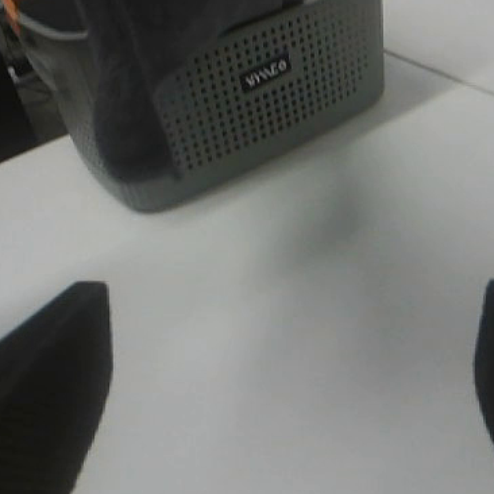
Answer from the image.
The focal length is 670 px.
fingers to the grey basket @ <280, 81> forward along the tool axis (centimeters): 43.9
